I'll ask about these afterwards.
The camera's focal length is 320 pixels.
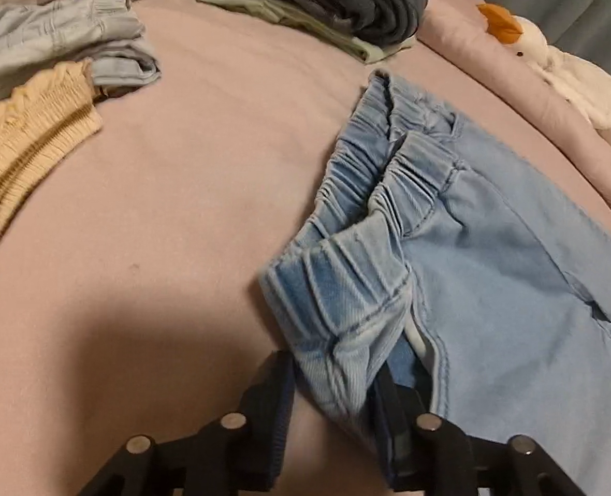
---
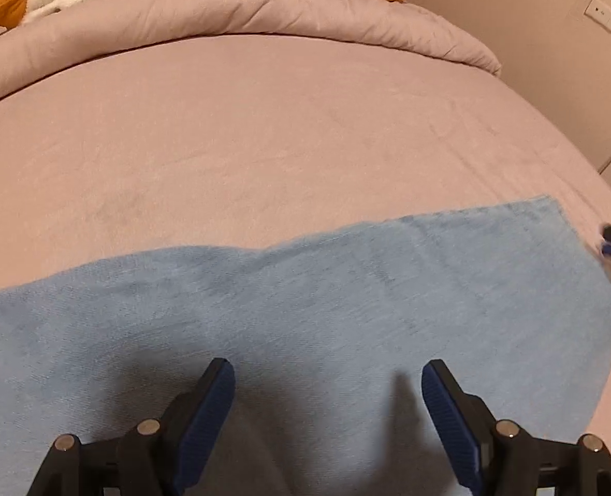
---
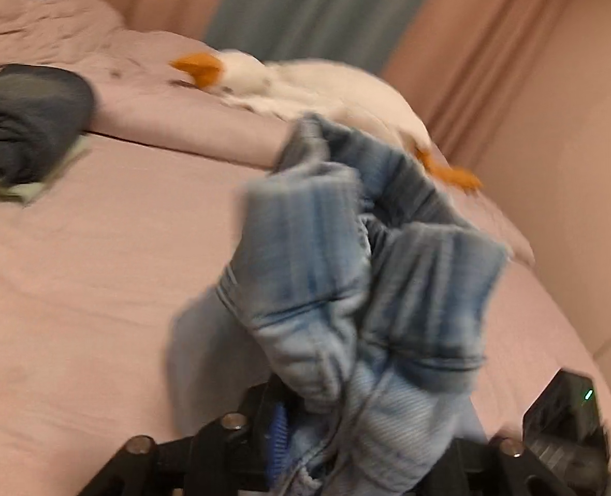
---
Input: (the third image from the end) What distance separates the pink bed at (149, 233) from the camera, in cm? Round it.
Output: 13 centimeters
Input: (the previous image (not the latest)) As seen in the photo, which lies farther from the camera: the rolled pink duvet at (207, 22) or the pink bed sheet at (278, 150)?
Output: the rolled pink duvet
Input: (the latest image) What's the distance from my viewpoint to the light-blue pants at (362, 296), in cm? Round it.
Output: 8 centimeters
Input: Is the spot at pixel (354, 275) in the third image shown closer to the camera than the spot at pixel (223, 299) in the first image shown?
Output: yes
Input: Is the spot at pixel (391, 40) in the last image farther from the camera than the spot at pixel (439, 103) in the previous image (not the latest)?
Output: yes
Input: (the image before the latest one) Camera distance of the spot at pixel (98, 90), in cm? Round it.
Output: 24 centimeters
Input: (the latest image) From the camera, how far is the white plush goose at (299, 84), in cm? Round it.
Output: 72 centimeters
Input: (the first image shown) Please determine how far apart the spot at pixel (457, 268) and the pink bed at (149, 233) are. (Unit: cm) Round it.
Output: 15 centimeters
